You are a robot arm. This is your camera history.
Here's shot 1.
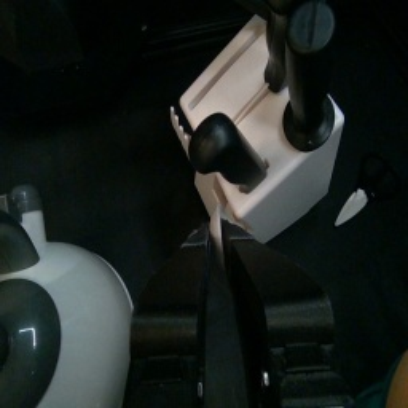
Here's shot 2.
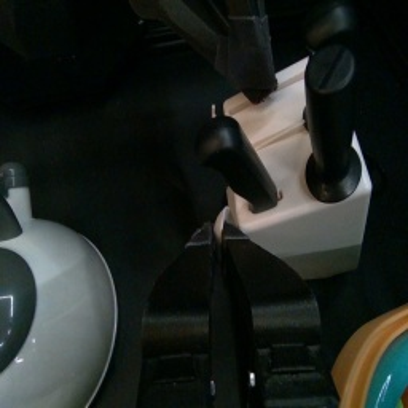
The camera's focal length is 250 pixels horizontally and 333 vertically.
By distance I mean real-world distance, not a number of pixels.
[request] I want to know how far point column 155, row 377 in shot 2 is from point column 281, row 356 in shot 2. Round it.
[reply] 4 cm
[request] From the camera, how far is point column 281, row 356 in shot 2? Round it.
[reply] 7 cm
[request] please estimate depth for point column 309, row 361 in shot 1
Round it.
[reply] 7 cm
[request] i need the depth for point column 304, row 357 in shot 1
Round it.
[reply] 7 cm
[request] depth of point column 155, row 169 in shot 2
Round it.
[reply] 25 cm
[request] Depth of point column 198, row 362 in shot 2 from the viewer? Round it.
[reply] 7 cm
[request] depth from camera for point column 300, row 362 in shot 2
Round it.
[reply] 7 cm
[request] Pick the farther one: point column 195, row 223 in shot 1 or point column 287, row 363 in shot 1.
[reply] Point column 195, row 223 in shot 1
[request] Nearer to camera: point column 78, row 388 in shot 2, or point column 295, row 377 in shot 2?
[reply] Point column 295, row 377 in shot 2
